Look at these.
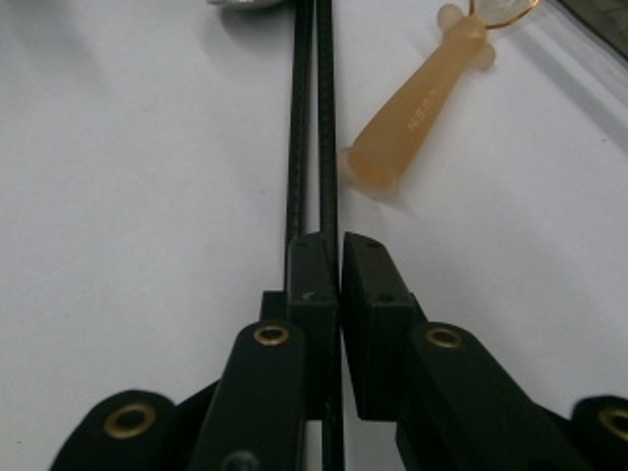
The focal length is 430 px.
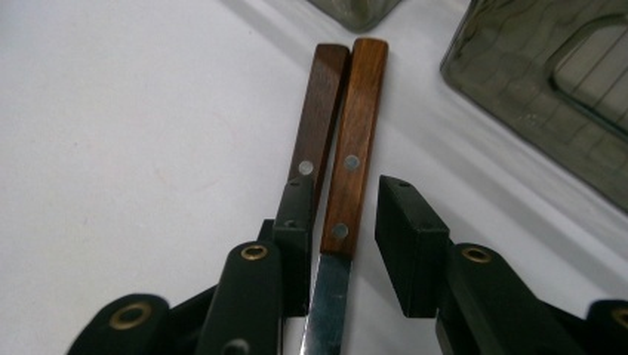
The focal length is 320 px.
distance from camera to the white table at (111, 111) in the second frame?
15.6cm
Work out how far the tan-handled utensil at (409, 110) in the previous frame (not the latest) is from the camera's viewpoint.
13.4cm
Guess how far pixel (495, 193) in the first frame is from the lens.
14.0cm
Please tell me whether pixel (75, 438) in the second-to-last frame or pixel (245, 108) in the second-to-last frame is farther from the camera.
Pixel (245, 108) in the second-to-last frame
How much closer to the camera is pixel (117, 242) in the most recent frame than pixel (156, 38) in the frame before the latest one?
2.4cm
